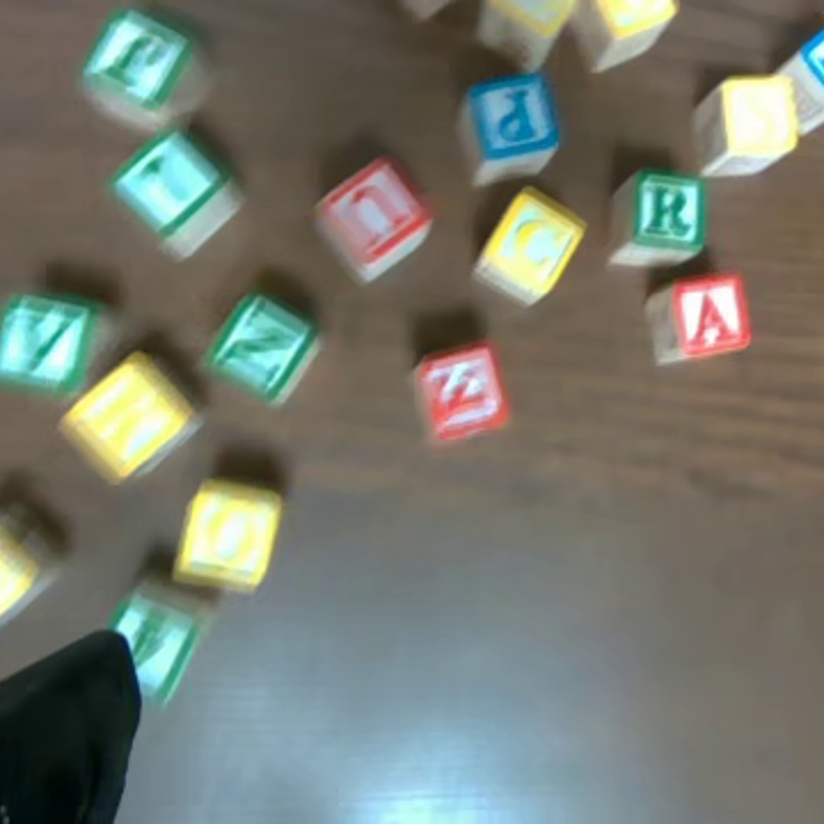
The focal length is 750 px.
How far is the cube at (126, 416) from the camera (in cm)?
25.8
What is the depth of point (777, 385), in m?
0.333
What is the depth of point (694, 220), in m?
0.296
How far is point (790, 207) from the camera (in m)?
0.335
